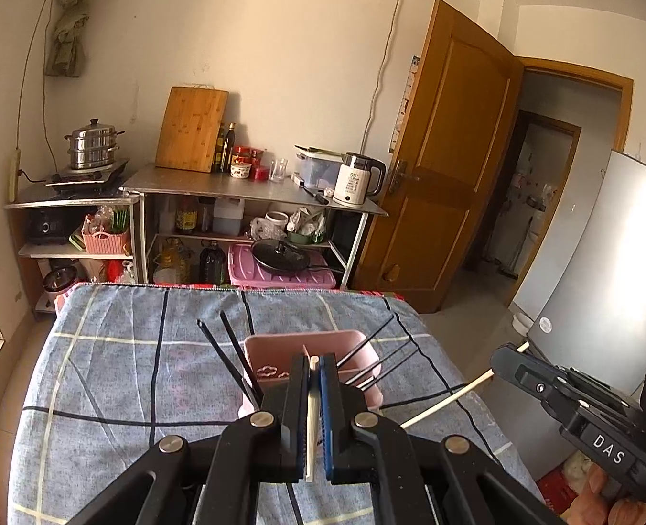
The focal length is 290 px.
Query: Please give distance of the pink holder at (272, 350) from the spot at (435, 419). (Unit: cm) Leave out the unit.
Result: 30.7
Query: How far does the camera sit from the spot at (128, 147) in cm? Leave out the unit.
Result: 123.3
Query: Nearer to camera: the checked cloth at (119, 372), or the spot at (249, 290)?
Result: checked cloth at (119, 372)
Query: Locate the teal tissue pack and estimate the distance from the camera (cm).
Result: not in view
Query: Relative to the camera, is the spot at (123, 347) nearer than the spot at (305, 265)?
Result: yes
